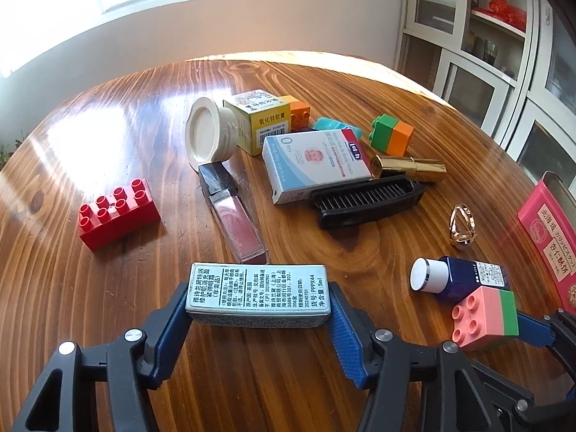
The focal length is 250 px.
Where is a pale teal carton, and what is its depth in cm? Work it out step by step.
Location: (256, 293)
Opposite edges: (187, 294), (330, 296)
Size in the image = sqrt((330 - 187)^2 + (296 - 294)^2) = 143 px
Real size ≈ 6.2 cm
Depth = focal length * real size / size in the image = 250 * 6.2 / 143 = 10.8 cm
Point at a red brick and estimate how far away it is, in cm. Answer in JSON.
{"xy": [119, 214], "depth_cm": 15.6}
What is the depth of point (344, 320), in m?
0.086
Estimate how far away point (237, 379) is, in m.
0.106
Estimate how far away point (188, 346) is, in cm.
11.8
